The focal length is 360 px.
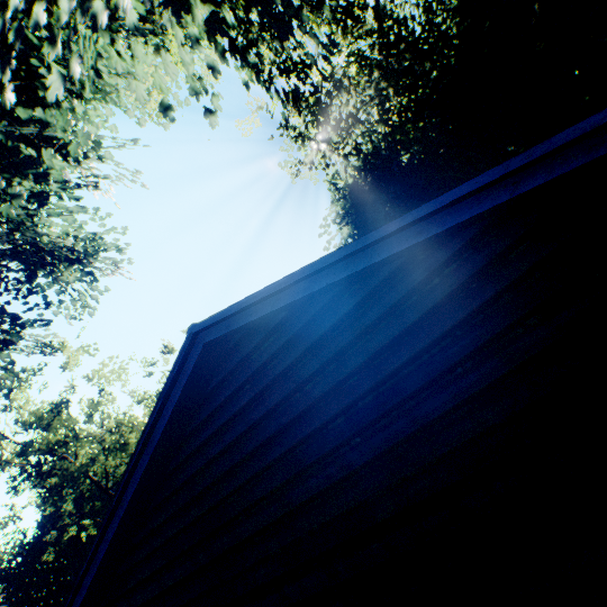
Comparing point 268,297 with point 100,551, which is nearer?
point 268,297

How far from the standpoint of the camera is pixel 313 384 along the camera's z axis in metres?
3.61

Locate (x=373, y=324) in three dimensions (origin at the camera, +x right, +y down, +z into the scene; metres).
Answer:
(0.63, 0.19, 3.30)

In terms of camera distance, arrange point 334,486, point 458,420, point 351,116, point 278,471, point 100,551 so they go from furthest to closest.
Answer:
1. point 351,116
2. point 100,551
3. point 278,471
4. point 334,486
5. point 458,420

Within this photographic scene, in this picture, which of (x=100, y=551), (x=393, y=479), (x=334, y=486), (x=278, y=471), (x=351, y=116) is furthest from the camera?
(x=351, y=116)

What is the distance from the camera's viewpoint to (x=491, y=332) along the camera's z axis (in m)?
2.75

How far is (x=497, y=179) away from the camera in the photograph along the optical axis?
90.1 inches

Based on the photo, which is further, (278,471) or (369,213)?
(369,213)

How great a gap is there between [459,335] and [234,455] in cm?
280

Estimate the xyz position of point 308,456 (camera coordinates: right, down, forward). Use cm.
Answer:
(5, 151, 355)

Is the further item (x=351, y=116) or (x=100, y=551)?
(x=351, y=116)

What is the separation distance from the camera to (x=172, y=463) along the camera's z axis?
4762 mm

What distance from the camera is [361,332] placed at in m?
3.36

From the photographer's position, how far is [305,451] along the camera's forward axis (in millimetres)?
3577

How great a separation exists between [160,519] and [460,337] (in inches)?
179

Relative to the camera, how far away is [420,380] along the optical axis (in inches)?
118

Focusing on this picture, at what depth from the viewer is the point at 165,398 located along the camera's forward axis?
4071mm

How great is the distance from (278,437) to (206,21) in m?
5.31

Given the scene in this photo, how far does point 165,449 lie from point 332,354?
2.67 meters

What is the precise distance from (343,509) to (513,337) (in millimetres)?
2069

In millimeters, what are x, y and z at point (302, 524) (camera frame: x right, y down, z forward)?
(-9, 2137, 3503)

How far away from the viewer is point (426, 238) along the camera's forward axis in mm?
2587

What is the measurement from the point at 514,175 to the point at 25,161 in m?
16.4
